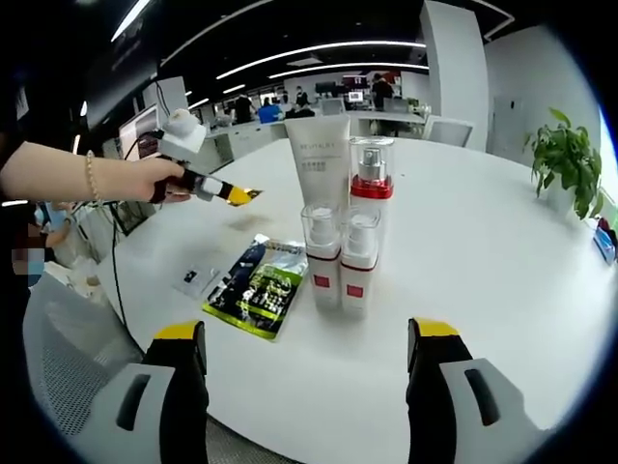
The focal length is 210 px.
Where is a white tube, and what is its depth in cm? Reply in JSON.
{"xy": [319, 139], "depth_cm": 17.1}
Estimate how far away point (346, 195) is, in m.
0.194
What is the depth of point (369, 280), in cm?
16.1
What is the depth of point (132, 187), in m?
0.210
